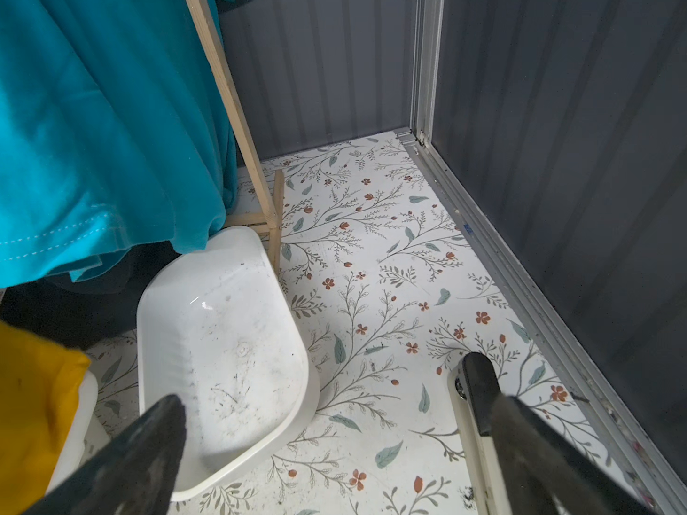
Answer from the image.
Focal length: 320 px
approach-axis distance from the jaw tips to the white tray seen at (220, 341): 23.3cm.
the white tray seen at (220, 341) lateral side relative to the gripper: Left.
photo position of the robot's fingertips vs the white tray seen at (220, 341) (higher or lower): Lower.
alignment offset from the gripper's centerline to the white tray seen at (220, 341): Left by 15.5cm, down by 20.0cm.
